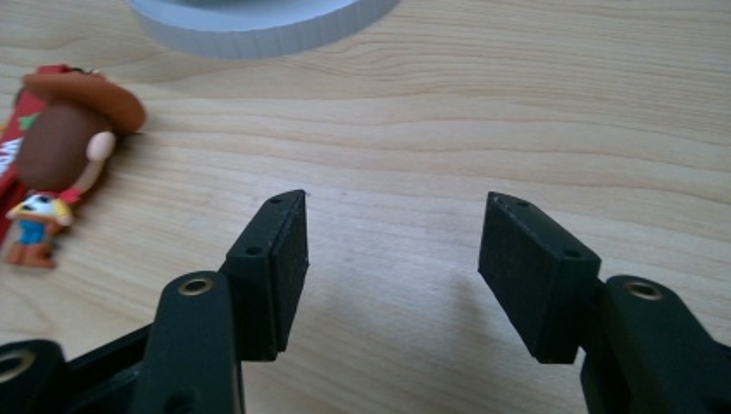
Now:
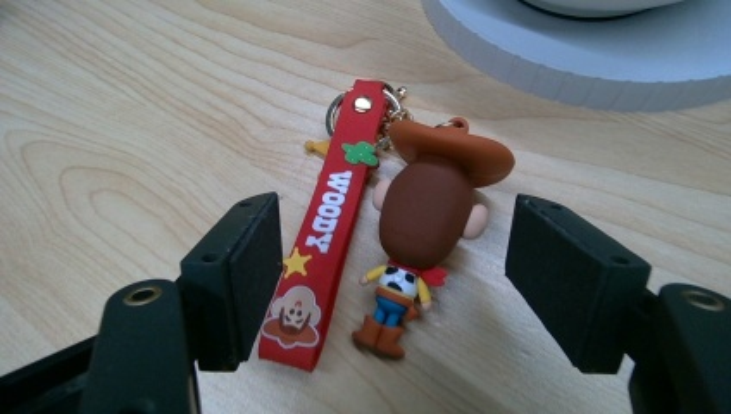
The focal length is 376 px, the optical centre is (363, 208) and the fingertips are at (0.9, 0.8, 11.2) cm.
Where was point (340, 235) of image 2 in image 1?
out of view
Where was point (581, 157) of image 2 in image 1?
[234, 94]
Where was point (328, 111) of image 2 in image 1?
[15, 96]
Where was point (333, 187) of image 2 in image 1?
[5, 151]
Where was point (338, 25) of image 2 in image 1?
[53, 31]
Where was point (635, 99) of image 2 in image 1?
[271, 44]
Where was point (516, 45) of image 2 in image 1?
[178, 20]
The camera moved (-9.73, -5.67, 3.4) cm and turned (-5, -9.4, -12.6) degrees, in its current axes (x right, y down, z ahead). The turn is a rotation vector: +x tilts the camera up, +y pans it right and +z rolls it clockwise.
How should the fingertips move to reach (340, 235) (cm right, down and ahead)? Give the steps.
Match in image 1: out of view, so can't triangulate
Depth by eye ≈ 12.2 cm
Right of the camera = (x - centre x) * depth / focal length = (340 - 363) * 12.2 / 376 = -0.7 cm
Down from the camera = (y - centre y) * depth / focal length = (235 - 208) * 12.2 / 376 = 0.9 cm
From the fingertips = (right, down, depth) - fingertips = (-0.7, 0.9, 12.2) - (0.9, 0.8, 11.2) = (-1.6, 0.1, 1.0) cm
Between the fingers? maybe
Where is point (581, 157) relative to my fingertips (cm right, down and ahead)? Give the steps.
Match in image 1: (234, 94)
Lens distortion: small
Corrected for the turn = (234, 94) rotated by (5, 9.4, 12.6) degrees = (327, 43)
Shift in x = 327 - 581 = -254 px
Pixels from centre = 327 - 363 = -36 px
Depth = (focal length * move right - pixels from centre * move ahead) / shift = (376 * (-9.73) - (-36) * 3.4) / (-254) = (-3658.48 - (-122.4)) / (-254) = -3536.08 / (-254) = 13.9 cm
Right of the camera = (x - centre x) * depth / focal length = (581 - 363) * 13.9 / 376 = 8.1 cm
Down from the camera = (y - centre y) * depth / focal length = (157 - 208) * 13.9 / 376 = -1.9 cm
From the fingertips = (right, down, depth) - fingertips = (8.1, -1.9, 13.9) - (0.9, 0.8, 11.2) = (7.2, -2.7, 2.7) cm
Between the fingers? no
